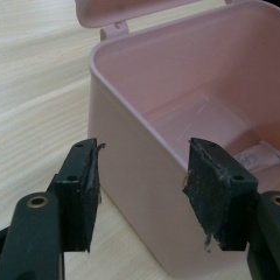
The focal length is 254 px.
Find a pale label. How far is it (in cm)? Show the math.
Pixel: (259, 156)
Opposite edges: (255, 146), (265, 167)
Apparent span = √((265 - 255)² + (167 - 146)²) = 23 px
True span ≈ 2.8 cm
Distance from the camera = focal length × true span / apparent span = 254 × 2.8 / 23 = 30.9 cm
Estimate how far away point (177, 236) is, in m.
0.162
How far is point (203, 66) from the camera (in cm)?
28.7
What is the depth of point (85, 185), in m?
0.077
